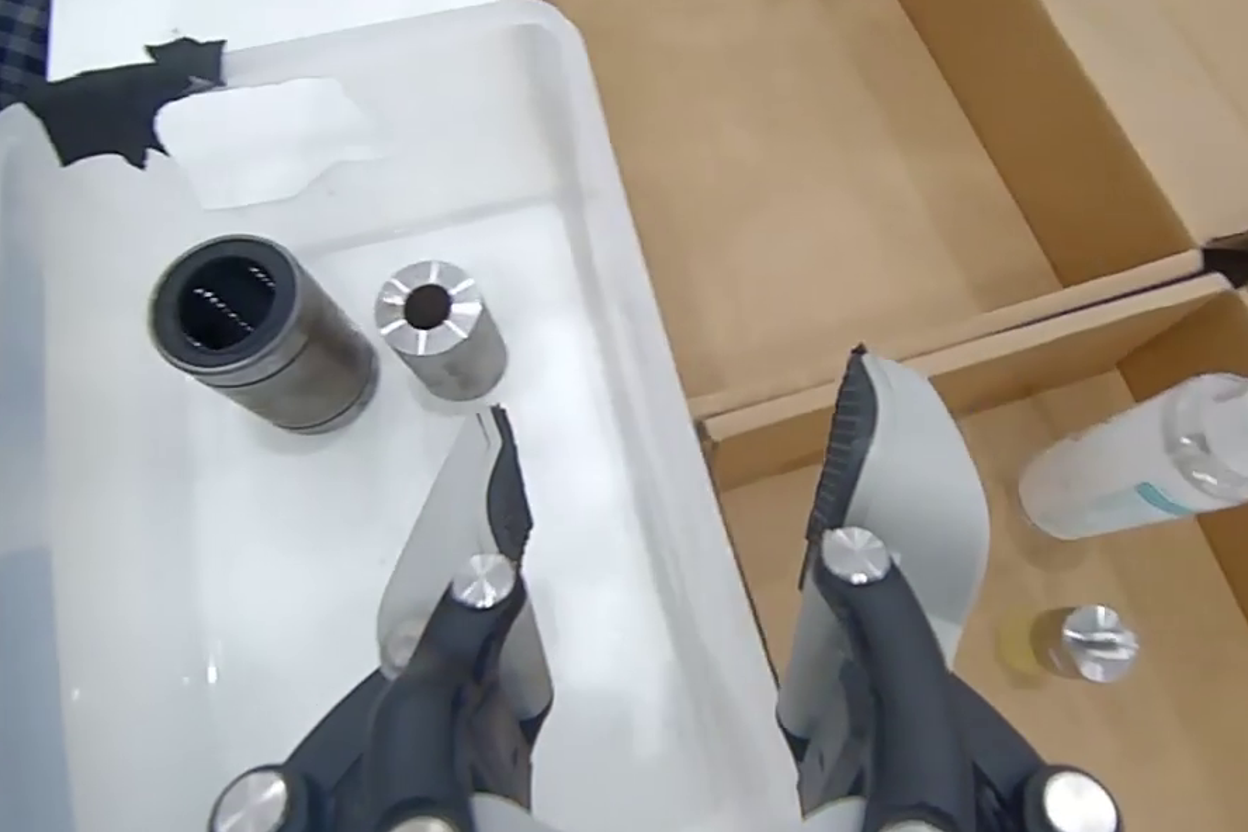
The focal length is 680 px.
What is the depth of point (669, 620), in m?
0.261
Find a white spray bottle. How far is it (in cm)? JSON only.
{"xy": [1195, 460], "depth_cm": 18.9}
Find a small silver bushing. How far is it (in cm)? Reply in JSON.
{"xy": [436, 323], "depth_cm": 25.4}
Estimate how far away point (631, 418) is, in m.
0.283
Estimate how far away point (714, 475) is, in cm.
24.9
